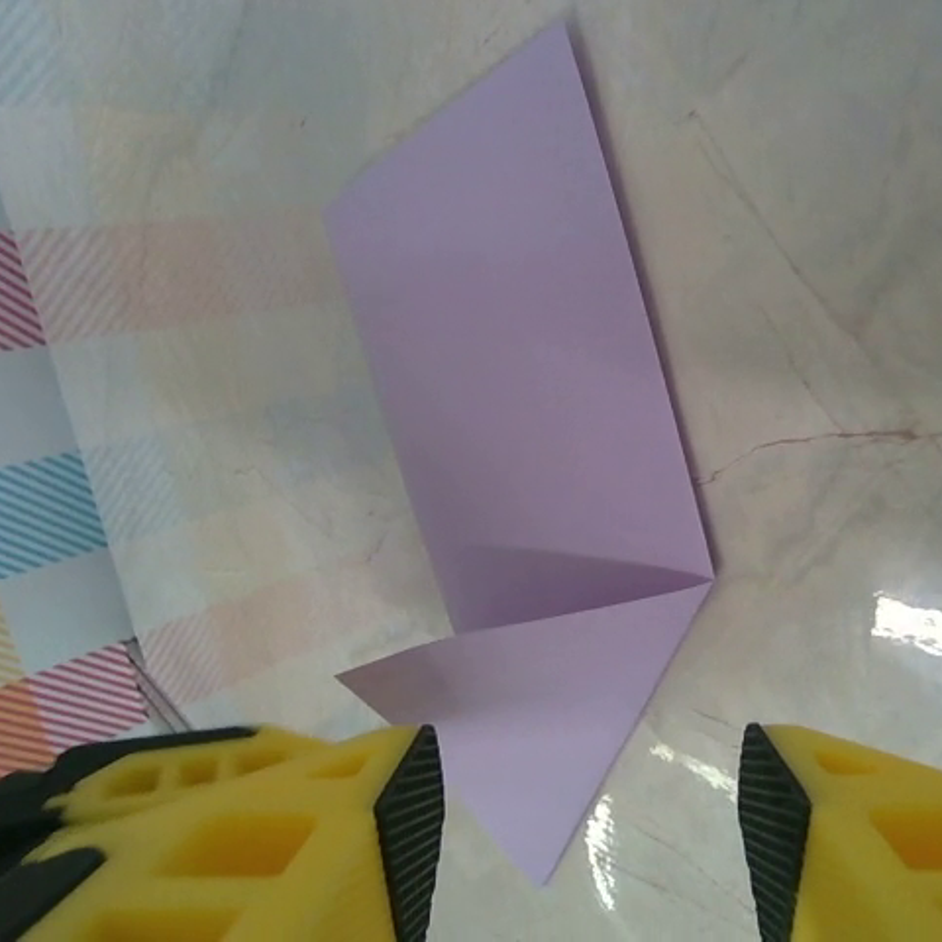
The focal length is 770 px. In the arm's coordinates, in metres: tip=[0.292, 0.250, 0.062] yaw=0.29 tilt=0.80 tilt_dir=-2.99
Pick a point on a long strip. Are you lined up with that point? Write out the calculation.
Long strip: pixel (519, 334)
Where the gripper would land, going straight down: (814, 606)
Gap right in the picture ≈ -0.073 m
Gap up in the picture ≈ 0.036 m
Picture right, in the arm's axes = (cos(yaw), sin(yaw)) = (cos(0.29), sin(0.29)) = (0.958, 0.286)
Picture up, in the arm's axes = (-sin(yaw), cos(yaw)) = (-0.286, 0.958)
Move = gap right * picture right + gap up * picture up = -0.073 * (0.958, 0.286) + 0.036 * (-0.286, 0.958) = (-0.080, 0.014) m
Target = tip + move = (0.292, 0.250) + (-0.080, 0.014) = (0.212, 0.264) m
Distance to move = sqrt((-0.080)^2 + 0.014^2) = 0.081 m
Lined up (within 0.02 m)? 0.081 >= 0.02, so no
